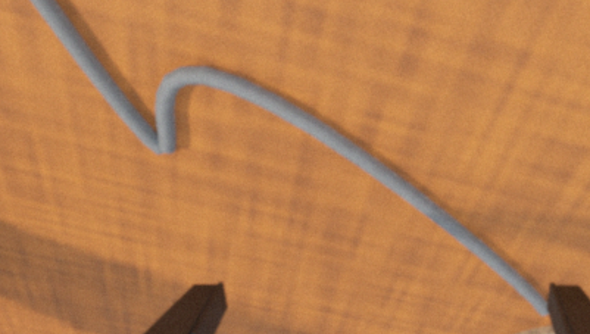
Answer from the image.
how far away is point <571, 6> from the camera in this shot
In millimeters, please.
Looks like 147 millimeters.
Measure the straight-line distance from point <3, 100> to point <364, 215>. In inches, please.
5.0 inches
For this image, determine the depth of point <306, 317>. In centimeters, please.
Estimated at 27.3 centimeters.
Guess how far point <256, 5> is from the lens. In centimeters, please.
Roughly 17.1 centimeters.
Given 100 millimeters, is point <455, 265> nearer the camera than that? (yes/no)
No
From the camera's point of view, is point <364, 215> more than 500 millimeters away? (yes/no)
No
